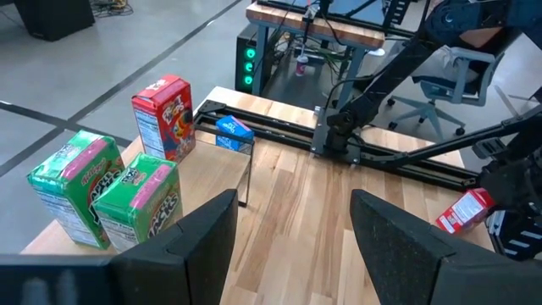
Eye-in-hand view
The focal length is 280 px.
Input: closer one? the surface at (455, 278) / the surface at (35, 36)
Output: the surface at (455, 278)
Input: Quick one: depth of the surface at (180, 130)? Roughly is fine.
Output: 41 cm
Input: Let me know the depth of the surface at (40, 13). Roughly is fine.
Output: 249 cm
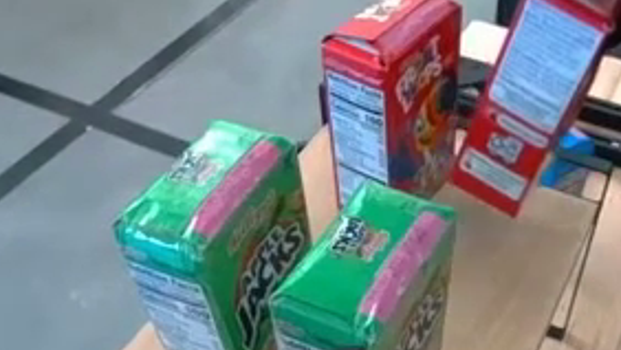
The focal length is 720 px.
Input: closer one? the surface at (14, 141) / the surface at (164, 230)
Output: the surface at (164, 230)
Input: Quick one: depth of the surface at (260, 102)? Roughly is fine.
Output: 225 cm
Input: Let me know the depth of the surface at (157, 135). Roughly is fine.
Output: 216 cm
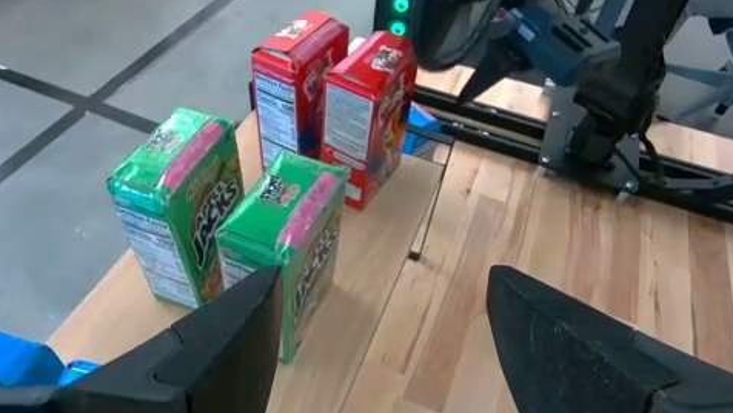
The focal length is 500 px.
Input: closer one? the surface at (339, 48) / the surface at (77, 188)
Output: the surface at (339, 48)
Input: Quick one: depth of the surface at (99, 3)? Roughly is fine.
Output: 255 cm
Input: Let me know the depth of the surface at (524, 321). Roughly is fine.
Output: 9 cm
